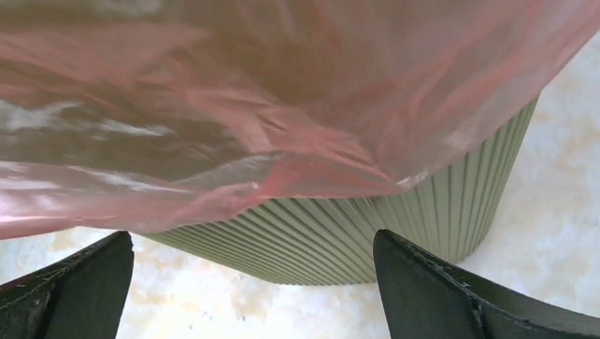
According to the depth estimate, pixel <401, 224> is 18.4 cm from the camera.
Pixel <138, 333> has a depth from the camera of 32.2 cm.
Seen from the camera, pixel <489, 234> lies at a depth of 27.0 cm.
